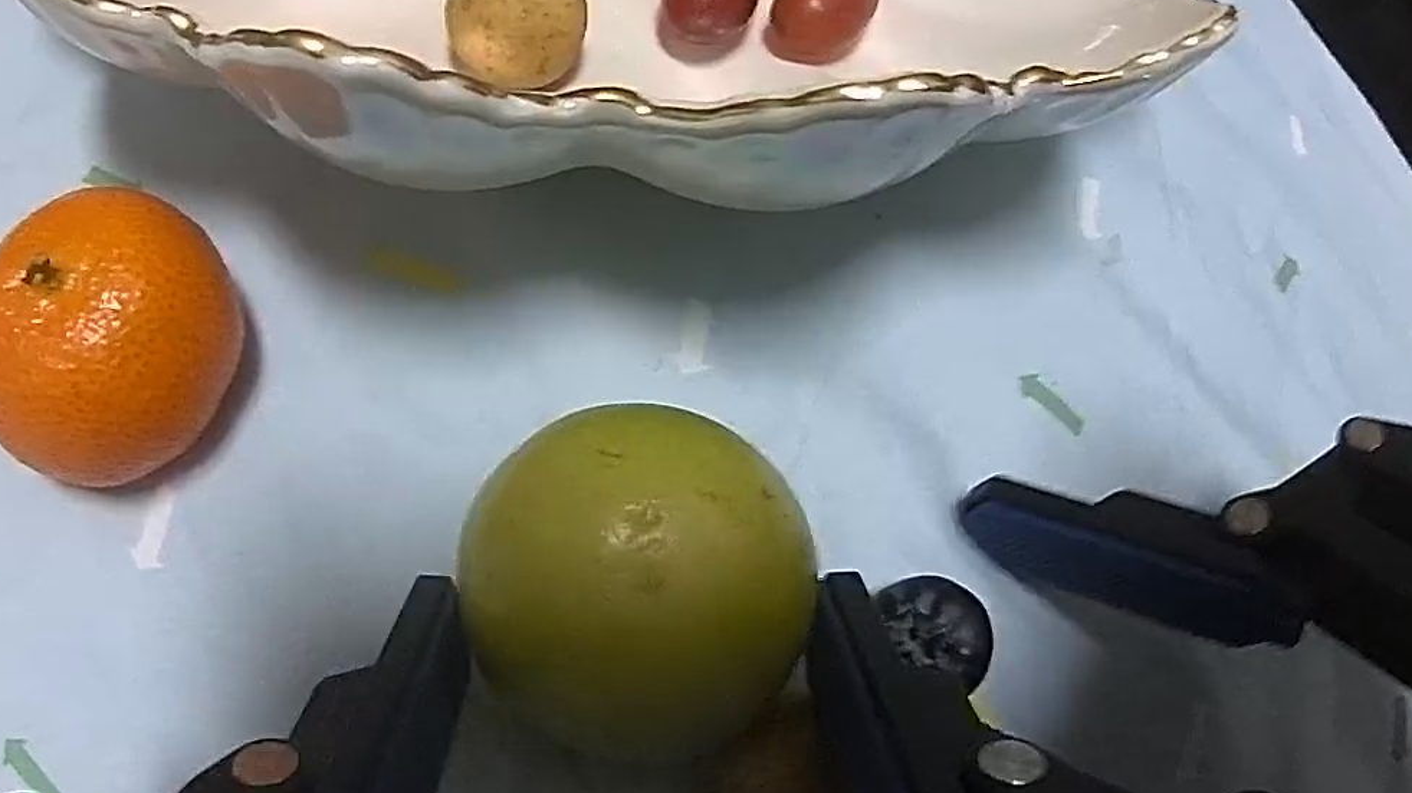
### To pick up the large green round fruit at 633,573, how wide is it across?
44 mm

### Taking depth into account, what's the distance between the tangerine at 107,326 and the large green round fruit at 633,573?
81 mm

